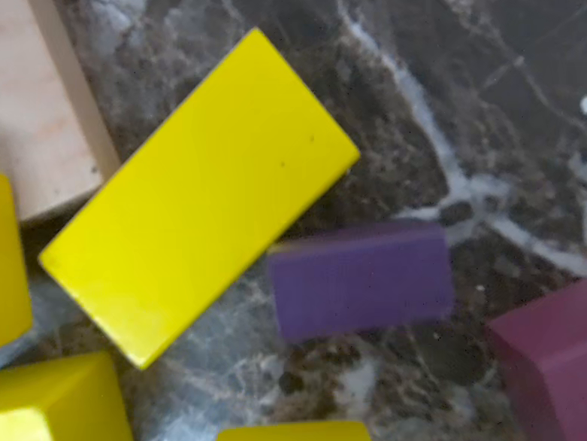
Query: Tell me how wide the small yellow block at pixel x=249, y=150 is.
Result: 3.0 centimeters
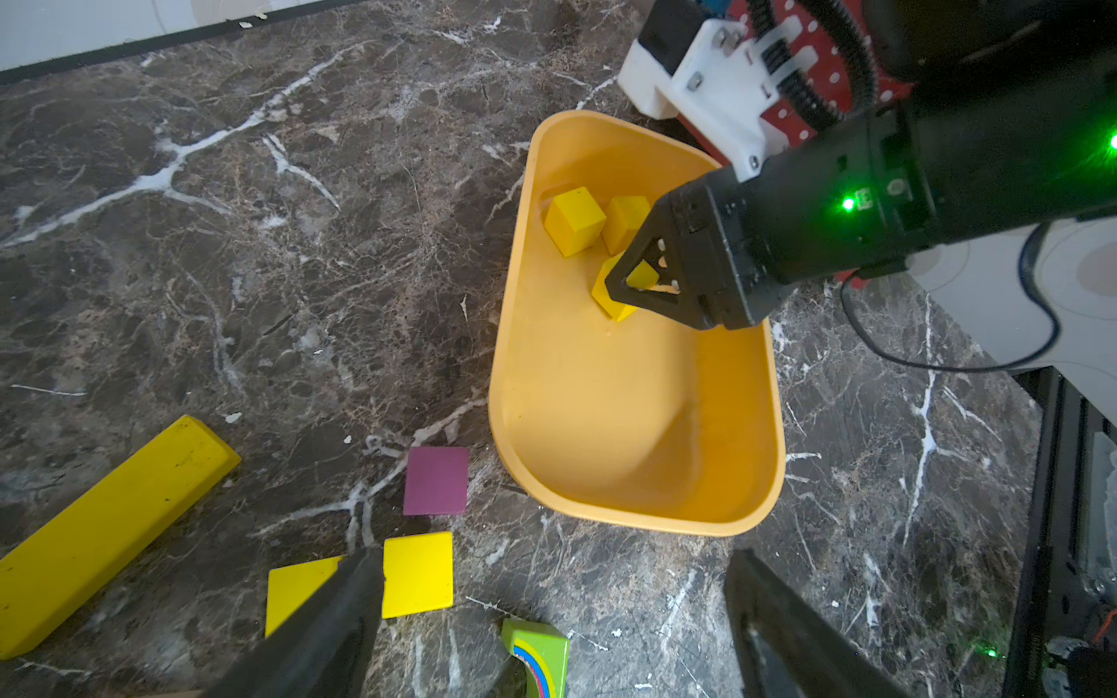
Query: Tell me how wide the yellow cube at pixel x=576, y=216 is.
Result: 4.0 centimeters
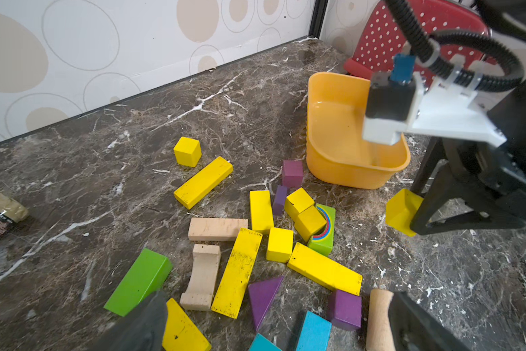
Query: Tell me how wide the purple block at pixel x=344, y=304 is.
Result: 3.5 centimeters
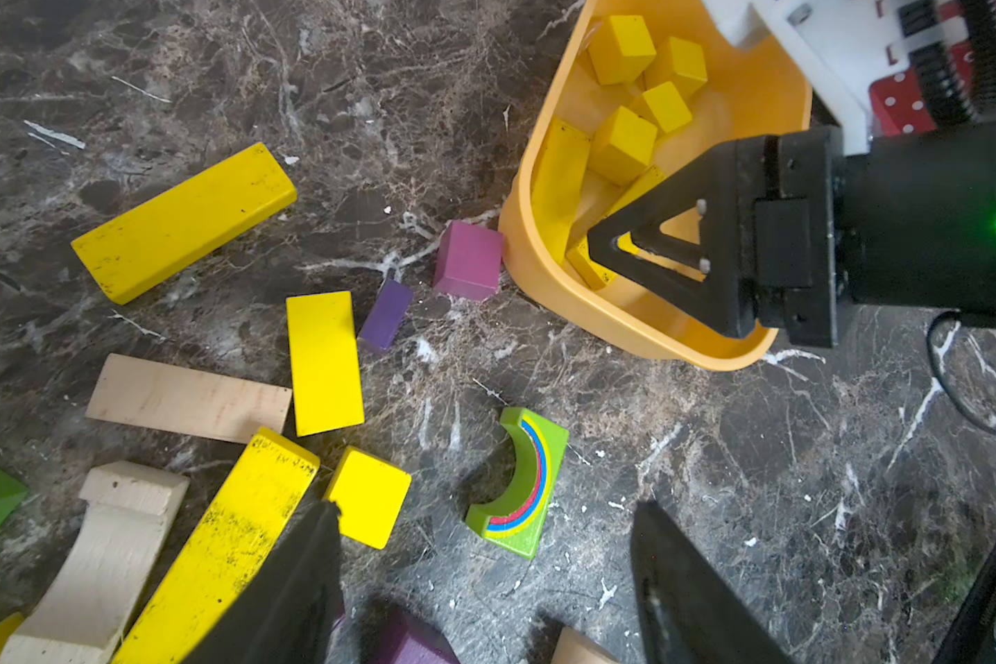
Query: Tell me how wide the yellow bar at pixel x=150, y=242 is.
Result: 3.3 centimeters
